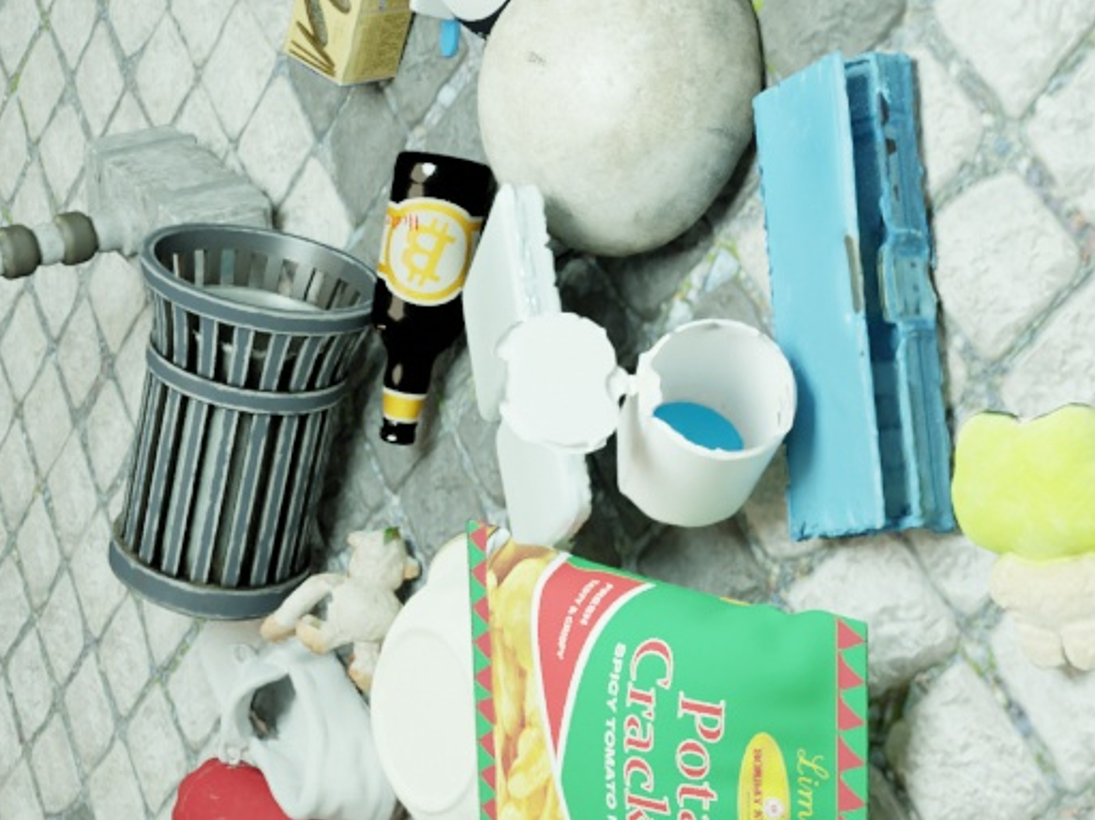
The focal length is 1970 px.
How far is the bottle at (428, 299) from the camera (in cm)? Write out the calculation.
Endpoints: (449, 155), (395, 444)
Actual span ≈ 18.3 cm
Span in the image = √((449 − 395)² + (444 − 155)²) = 294 px
Depth = focal length × actual span / span in the image = 1970 × 18.3 / 294 = 122.6 cm
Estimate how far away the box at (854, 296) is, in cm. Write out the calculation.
Endpoints: (832, 54), (873, 534)
Actual span ≈ 23.3 cm
Span in the image = √((873 − 832)² + (534 − 54)²) = 482 px
Depth = focal length × actual span / span in the image = 1970 × 23.3 / 482 = 95.2 cm
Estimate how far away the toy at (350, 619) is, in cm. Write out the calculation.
Endpoints: (388, 527), (316, 653)
Actual span ≈ 9.3 cm
Span in the image = √((388 − 316)² + (653 − 527)²) = 145 px
Depth = focal length × actual span / span in the image = 1970 × 9.3 / 145 = 126.4 cm
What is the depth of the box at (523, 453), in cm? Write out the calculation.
Endpoints: (509, 183), (568, 544)
Actual span ≈ 20.3 cm
Span in the image = √((568 − 509)² + (544 − 183)²) = 366 px
Depth = focal length × actual span / span in the image = 1970 × 20.3 / 366 = 109.3 cm
